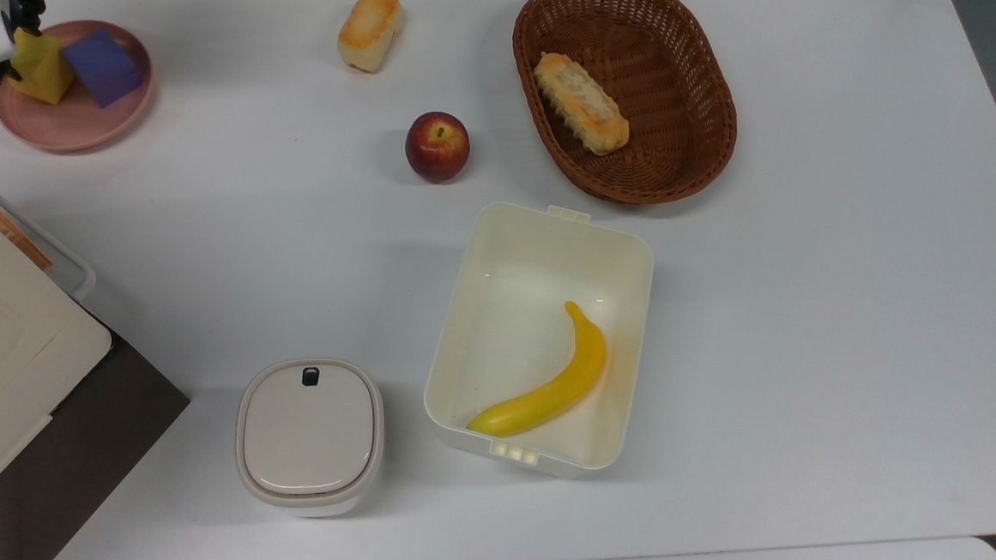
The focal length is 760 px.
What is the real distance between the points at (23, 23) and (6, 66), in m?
0.06
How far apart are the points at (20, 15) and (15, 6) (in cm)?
1.3
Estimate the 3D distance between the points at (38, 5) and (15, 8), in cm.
9.5
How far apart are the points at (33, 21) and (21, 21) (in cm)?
3.3
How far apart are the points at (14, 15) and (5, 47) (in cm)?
8.7
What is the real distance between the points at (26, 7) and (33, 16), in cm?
1.2
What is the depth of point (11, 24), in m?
0.82
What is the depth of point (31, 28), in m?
0.93
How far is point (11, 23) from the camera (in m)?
0.82
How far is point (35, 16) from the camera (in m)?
0.92
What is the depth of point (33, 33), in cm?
94.4
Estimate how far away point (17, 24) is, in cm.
83.4
